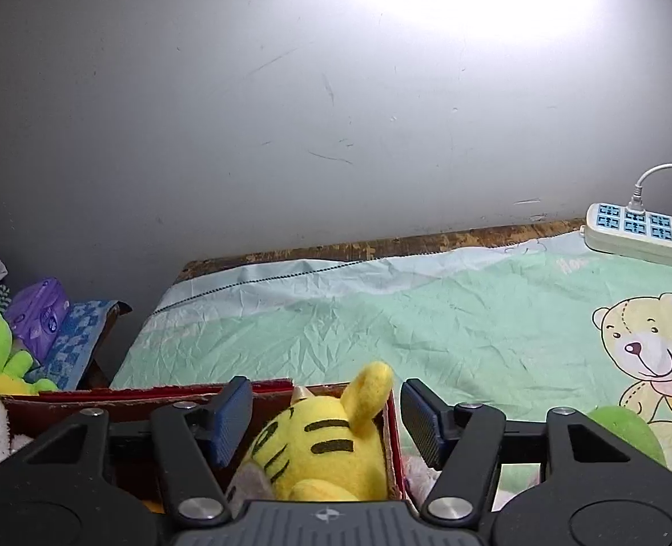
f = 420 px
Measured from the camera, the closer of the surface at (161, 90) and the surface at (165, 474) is the surface at (165, 474).
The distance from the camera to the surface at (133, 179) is 61.6 centimeters.
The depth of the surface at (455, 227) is 64.0 centimeters.
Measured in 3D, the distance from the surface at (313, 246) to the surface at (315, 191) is 9.0 centimeters.
